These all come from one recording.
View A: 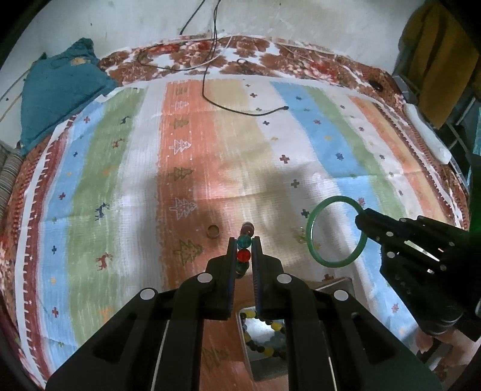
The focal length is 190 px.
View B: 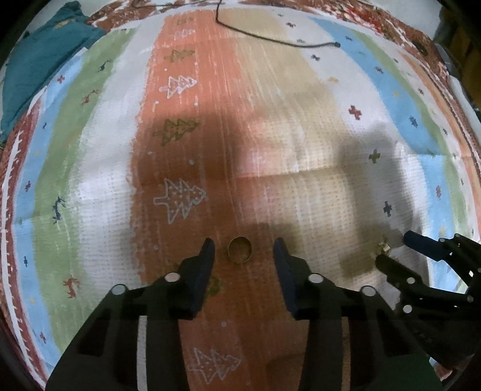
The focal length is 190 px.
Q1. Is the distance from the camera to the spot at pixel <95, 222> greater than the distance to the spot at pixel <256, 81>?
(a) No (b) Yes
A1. a

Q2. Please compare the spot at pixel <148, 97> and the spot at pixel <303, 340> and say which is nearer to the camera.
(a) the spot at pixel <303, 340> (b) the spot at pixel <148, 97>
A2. a

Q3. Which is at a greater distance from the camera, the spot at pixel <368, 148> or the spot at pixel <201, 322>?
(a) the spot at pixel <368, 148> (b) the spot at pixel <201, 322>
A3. a

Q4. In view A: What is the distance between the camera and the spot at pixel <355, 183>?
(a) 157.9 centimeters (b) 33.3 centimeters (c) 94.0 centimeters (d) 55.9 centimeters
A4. b

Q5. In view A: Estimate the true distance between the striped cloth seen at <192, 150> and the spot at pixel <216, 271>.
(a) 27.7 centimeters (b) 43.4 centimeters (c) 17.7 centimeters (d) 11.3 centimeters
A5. a

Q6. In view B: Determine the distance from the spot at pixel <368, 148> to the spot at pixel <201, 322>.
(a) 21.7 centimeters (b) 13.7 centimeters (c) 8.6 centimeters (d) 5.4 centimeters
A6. a

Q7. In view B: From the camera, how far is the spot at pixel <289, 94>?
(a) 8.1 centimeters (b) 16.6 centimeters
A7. b

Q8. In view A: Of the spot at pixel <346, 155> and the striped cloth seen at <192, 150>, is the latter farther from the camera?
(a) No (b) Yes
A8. a

